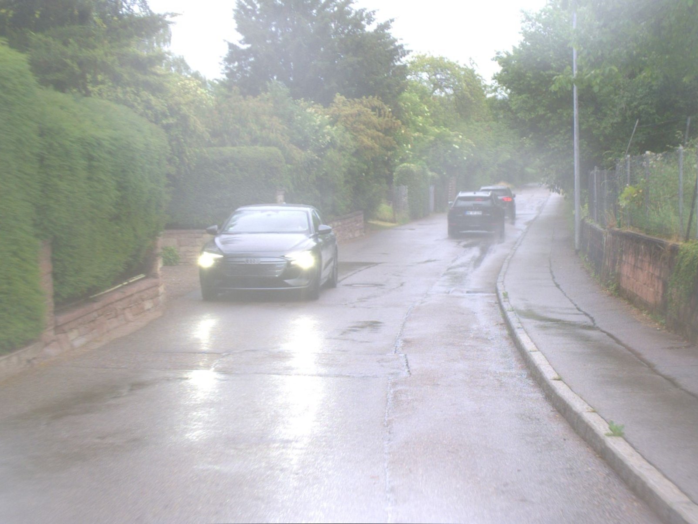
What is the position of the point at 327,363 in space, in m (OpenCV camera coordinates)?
(-0.22, 1.01, 15.02)

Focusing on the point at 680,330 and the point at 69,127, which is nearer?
the point at 69,127

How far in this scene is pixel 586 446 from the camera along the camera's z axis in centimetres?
1027

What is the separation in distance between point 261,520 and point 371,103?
36.4m

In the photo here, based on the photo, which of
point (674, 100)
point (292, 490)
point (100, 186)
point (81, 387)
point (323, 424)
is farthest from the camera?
point (674, 100)

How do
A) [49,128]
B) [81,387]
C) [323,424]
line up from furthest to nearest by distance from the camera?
[49,128], [81,387], [323,424]

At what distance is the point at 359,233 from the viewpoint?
143ft

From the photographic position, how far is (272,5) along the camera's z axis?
4656cm

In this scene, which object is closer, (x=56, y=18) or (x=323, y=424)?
(x=323, y=424)

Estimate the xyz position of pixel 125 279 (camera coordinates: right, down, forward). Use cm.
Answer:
(-258, 20, 1726)

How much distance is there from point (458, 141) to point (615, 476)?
70731mm

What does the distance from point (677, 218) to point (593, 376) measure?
6.01 metres

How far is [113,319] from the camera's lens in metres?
17.4

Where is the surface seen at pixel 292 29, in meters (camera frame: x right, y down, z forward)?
(-1.77, -7.23, 46.69)

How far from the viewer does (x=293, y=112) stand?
36368 millimetres

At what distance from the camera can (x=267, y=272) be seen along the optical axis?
916 inches

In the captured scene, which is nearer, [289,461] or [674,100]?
[289,461]

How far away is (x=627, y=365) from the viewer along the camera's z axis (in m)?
14.0

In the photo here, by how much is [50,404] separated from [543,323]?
8.04 meters

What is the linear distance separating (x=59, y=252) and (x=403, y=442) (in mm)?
5429

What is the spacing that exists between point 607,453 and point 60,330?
647 centimetres

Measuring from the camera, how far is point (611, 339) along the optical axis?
52.9 feet

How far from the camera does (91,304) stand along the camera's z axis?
16.7 m
